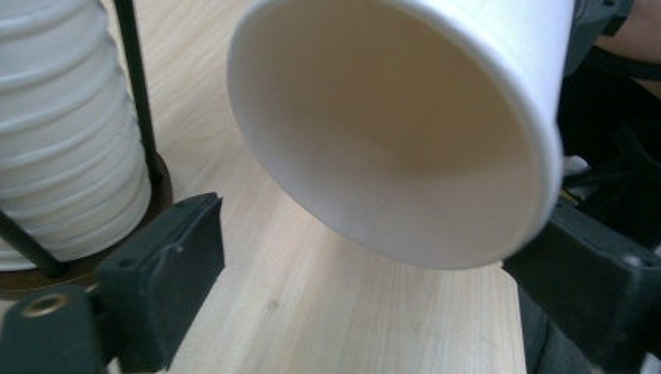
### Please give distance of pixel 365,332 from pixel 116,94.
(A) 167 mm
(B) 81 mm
(A)

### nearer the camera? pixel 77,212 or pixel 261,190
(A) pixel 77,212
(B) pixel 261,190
(A)

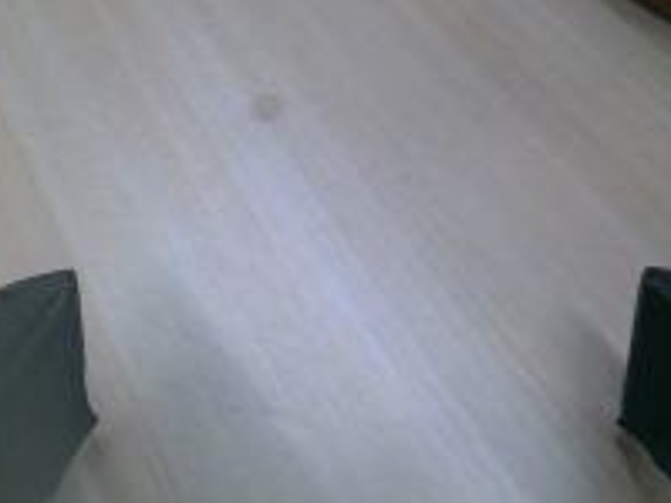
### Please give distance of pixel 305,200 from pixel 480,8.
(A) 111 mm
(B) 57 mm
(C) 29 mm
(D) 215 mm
(B)

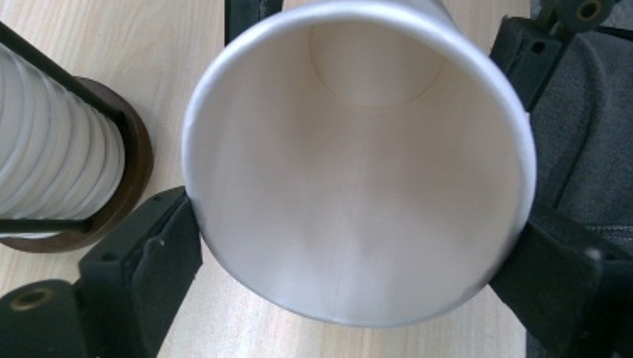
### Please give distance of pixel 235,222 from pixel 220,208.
6 mm

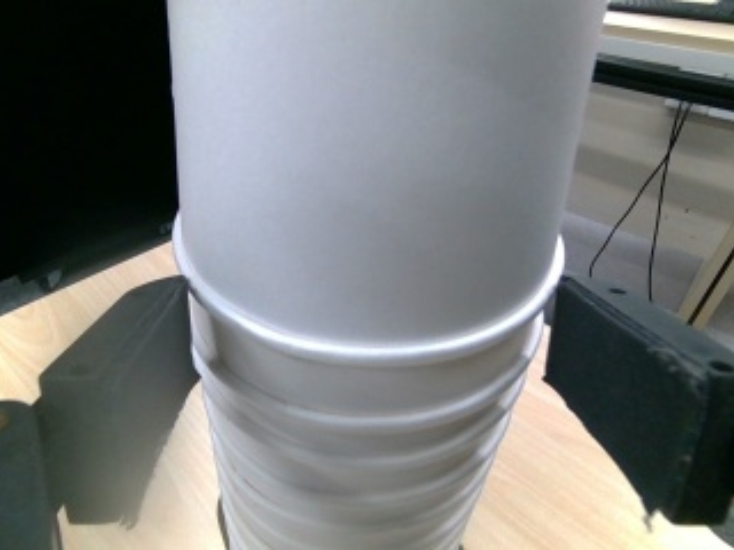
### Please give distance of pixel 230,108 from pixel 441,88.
27 mm

